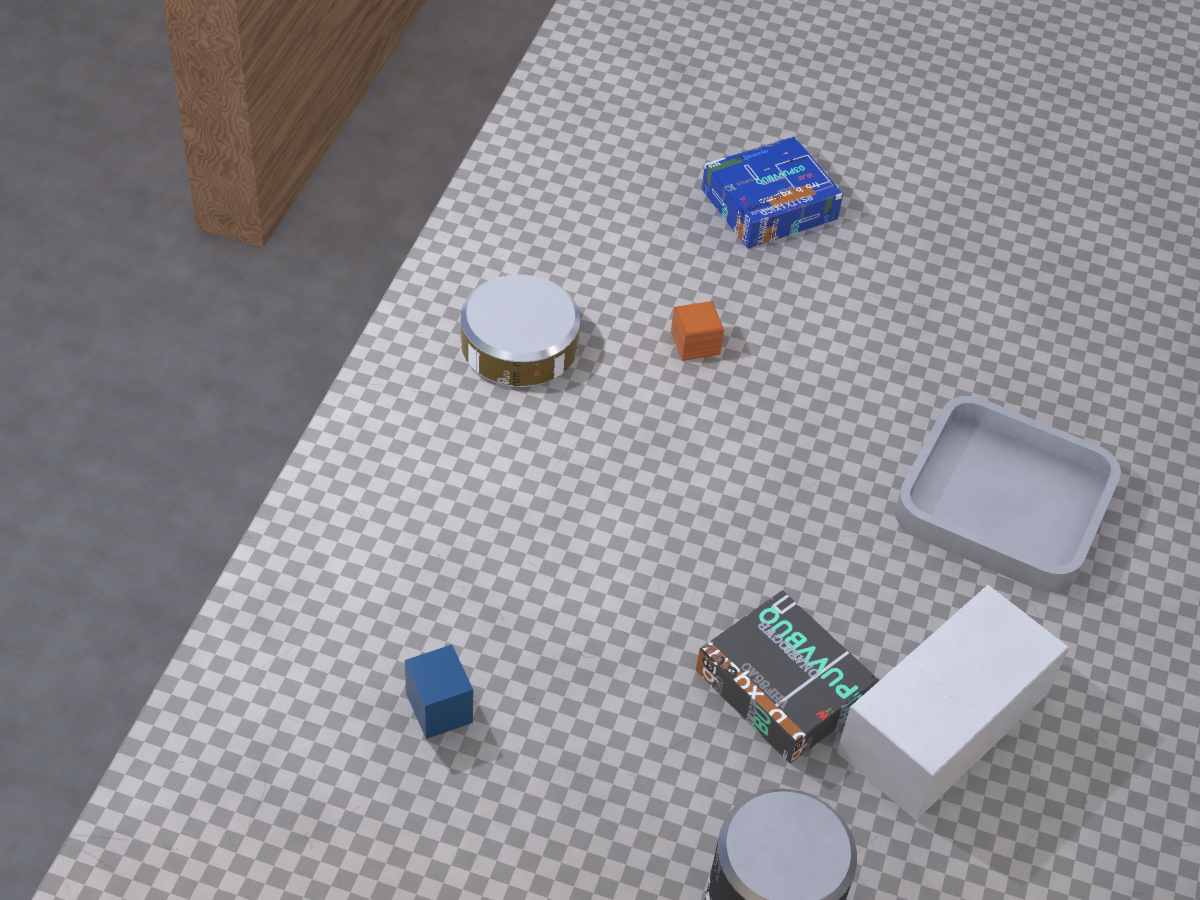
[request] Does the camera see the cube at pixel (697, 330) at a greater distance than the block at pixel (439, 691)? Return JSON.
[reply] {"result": true}
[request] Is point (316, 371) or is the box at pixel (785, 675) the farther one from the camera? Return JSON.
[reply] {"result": "point (316, 371)"}
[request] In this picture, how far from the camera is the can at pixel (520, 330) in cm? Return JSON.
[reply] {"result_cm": 131}
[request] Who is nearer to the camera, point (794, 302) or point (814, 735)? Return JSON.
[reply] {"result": "point (814, 735)"}
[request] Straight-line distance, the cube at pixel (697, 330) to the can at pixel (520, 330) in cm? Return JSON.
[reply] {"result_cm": 13}
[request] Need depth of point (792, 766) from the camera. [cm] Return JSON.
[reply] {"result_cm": 114}
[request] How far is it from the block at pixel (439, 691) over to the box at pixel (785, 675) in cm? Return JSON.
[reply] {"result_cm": 21}
